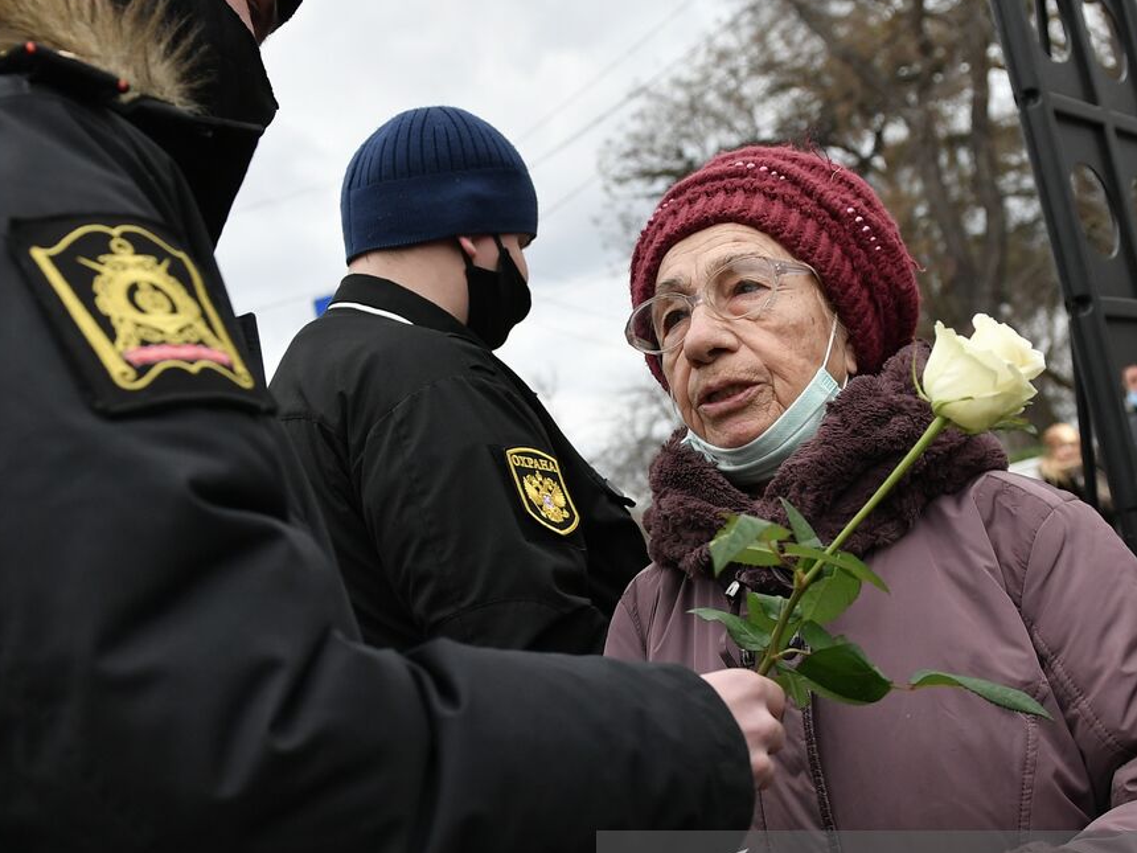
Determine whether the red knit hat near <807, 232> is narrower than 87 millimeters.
no
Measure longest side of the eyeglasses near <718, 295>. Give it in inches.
5.7 inches.
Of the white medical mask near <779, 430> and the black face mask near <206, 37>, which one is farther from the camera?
The white medical mask is deeper.
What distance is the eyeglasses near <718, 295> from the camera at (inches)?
Looks like 71.2 inches.
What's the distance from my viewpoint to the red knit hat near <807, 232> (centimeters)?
Depth: 179.5 centimeters.
